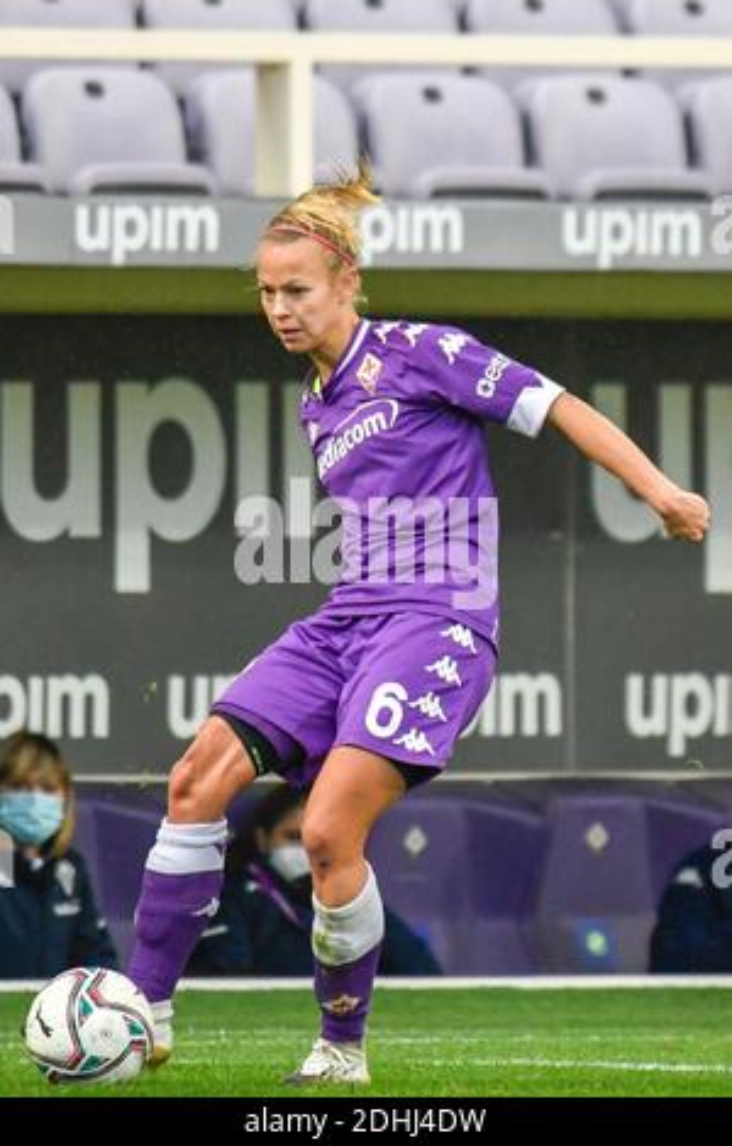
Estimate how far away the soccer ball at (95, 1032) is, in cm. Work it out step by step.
Edge pixels: (23, 1025), (153, 1025)
Real size ≈ 25.9 cm
Size in the image = 153 - 23 = 130 px
Focal length ≈ 3360 px
Distance = focal length * real size / size in the image = 3360 * 25.9 / 130 = 669.4 cm
